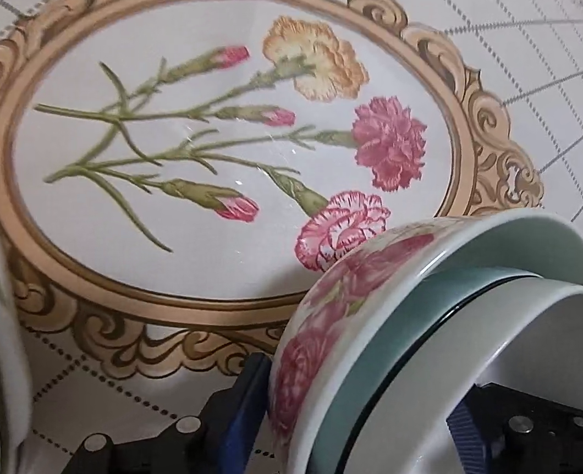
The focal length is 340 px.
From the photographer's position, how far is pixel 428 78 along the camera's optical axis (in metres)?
0.152

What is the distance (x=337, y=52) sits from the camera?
0.139 m

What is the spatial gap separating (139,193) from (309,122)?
7.5 centimetres

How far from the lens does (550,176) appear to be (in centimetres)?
18.4

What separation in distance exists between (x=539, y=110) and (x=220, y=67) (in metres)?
0.207

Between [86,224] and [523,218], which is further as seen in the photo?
[86,224]

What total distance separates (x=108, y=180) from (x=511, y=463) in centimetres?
15.6

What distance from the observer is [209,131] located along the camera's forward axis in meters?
0.128

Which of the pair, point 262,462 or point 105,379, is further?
point 262,462

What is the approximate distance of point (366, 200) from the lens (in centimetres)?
14.8

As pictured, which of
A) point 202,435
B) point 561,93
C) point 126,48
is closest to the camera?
point 202,435

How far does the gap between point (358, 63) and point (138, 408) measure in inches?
7.29

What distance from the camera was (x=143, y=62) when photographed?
11.8cm

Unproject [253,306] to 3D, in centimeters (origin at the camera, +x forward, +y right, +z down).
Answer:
(13.8, -1.6, 2.8)

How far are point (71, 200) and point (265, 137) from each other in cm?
8.4

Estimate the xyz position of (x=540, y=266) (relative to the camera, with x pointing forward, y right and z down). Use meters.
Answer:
(0.100, 0.091, 0.009)

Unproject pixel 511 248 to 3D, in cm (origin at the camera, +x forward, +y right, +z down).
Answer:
(10.0, 7.6, 0.3)

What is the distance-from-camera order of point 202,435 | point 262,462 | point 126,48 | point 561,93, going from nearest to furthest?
point 202,435
point 126,48
point 262,462
point 561,93

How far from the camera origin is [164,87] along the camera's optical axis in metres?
0.121

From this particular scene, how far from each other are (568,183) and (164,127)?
0.878ft

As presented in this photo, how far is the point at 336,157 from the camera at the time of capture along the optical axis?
14.3 cm

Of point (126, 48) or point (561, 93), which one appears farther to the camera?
point (561, 93)

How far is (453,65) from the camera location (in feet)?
0.510
